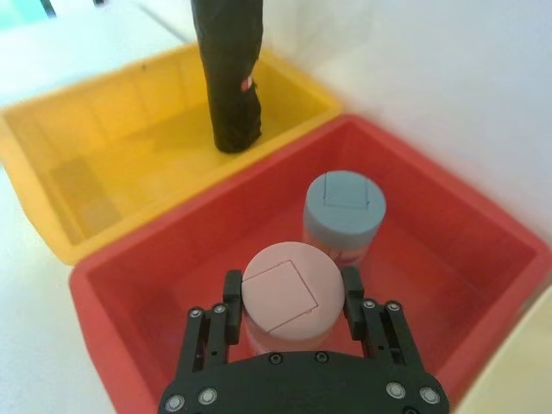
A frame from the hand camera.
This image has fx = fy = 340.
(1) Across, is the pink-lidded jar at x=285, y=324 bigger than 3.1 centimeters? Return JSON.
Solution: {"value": true}
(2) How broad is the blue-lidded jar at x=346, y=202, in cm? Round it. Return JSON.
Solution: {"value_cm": 5}
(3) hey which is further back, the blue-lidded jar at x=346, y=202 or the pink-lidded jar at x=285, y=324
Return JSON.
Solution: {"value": "blue-lidded jar"}
